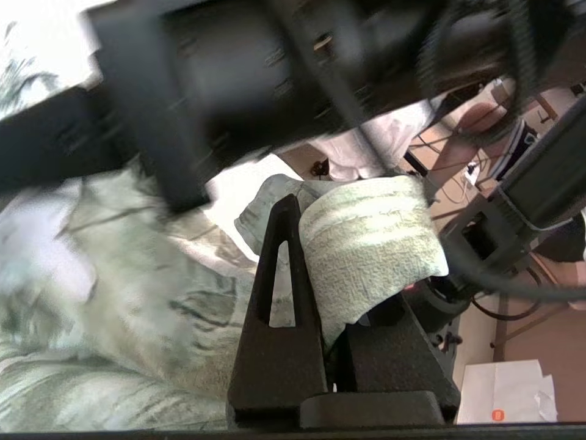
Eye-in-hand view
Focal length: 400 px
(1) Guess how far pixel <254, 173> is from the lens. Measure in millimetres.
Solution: Roughly 563 mm from the viewpoint.
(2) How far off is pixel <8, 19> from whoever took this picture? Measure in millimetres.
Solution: Close to 434 mm.
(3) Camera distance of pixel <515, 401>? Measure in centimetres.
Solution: Approximately 136.9 cm.
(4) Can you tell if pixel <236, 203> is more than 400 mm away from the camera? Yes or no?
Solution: yes
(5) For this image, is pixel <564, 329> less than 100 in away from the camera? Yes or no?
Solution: yes
